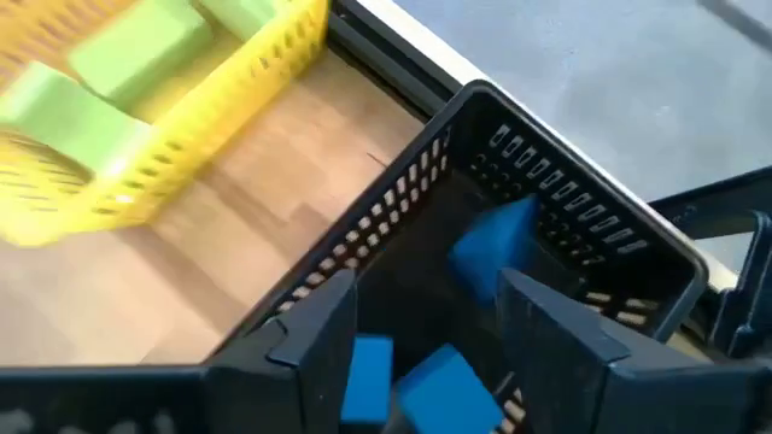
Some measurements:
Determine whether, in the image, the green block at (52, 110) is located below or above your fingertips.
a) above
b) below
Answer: a
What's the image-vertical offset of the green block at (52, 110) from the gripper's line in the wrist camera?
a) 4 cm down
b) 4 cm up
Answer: b
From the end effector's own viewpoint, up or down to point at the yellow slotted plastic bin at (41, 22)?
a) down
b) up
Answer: b
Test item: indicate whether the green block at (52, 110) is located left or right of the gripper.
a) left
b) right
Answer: a
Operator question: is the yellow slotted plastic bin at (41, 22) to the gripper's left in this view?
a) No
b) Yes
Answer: b
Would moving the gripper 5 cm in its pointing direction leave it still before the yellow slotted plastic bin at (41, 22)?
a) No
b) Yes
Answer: b
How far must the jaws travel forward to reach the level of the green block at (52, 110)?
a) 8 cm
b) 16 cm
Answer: a
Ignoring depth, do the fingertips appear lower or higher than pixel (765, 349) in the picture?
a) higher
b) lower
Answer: a
